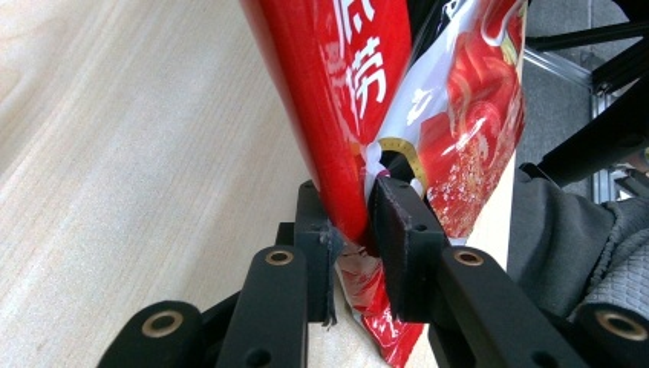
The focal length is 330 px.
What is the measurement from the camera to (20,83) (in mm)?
133

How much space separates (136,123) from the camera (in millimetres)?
140

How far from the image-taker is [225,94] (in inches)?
6.06

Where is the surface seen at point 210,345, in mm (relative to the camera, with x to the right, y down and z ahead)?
(-21, 30, 62)

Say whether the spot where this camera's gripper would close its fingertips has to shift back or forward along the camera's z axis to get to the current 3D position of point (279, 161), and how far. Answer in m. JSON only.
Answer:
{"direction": "forward", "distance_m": 0.038}

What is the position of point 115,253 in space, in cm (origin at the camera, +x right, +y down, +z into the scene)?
(-7.8, 2.6, 12.4)

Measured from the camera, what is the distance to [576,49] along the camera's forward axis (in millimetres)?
1256

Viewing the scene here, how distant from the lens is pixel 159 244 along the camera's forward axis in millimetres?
128

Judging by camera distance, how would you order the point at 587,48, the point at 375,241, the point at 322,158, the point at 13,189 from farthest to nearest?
1. the point at 587,48
2. the point at 13,189
3. the point at 375,241
4. the point at 322,158

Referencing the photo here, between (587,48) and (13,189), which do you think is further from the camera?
(587,48)

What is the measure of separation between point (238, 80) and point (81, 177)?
0.077m

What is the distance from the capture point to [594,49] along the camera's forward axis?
1286 mm

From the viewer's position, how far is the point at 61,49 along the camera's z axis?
0.463 ft

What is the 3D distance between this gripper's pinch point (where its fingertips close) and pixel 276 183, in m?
0.047

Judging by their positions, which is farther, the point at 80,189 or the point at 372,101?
the point at 80,189

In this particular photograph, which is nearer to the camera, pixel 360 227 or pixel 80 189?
pixel 360 227

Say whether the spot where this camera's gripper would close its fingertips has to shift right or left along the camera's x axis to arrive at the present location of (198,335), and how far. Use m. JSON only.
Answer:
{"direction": "left", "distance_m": 0.031}

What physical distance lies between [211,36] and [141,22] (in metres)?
0.032

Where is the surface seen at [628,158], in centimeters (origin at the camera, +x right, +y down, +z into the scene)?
(32.0, -2.7, 34.7)

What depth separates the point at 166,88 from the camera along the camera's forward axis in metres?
0.148

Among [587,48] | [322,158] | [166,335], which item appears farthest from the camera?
[587,48]

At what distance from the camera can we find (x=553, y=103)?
1143 mm

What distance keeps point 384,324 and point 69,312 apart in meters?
0.110

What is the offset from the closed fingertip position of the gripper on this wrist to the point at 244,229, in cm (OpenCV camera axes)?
(-4.3, 1.1, 2.5)

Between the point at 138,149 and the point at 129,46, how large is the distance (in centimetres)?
5.0

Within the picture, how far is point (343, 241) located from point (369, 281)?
0.020 m

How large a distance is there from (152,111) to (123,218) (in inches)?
1.87
